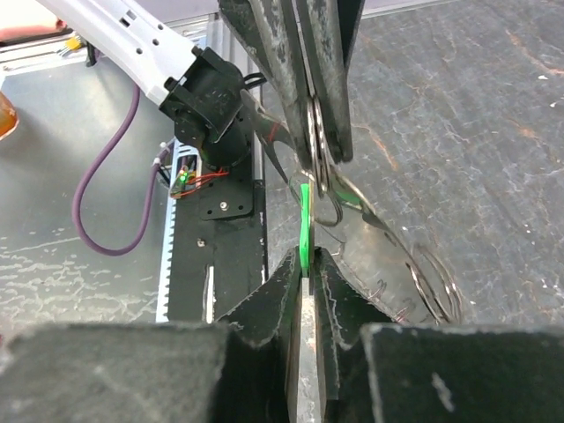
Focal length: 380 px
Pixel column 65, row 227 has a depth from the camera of 52.7 cm.
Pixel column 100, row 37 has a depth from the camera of 36.1 cm.
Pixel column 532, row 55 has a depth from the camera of 49.3 cm.
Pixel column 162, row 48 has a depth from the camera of 37.7 cm.
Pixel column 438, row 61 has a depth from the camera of 52.4 cm.
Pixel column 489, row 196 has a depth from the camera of 41.8 cm.
